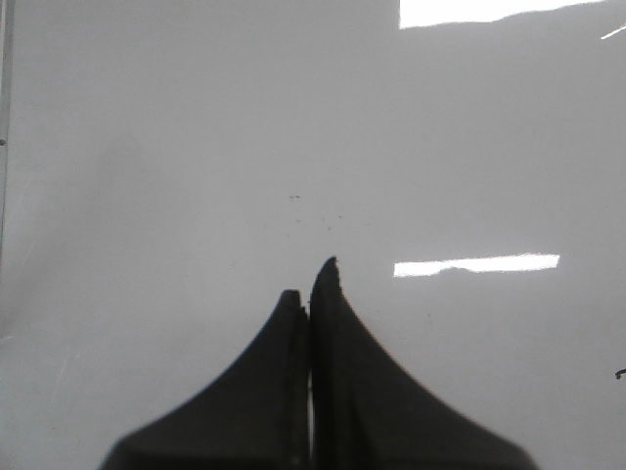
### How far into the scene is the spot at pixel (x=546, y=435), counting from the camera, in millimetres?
389

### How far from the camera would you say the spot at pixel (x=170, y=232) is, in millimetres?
442

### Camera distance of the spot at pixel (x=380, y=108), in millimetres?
443

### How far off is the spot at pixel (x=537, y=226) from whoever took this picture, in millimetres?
417

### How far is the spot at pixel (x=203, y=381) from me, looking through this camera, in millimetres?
420

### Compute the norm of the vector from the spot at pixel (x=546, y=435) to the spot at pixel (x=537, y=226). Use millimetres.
169

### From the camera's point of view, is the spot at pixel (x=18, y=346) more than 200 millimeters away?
Yes.

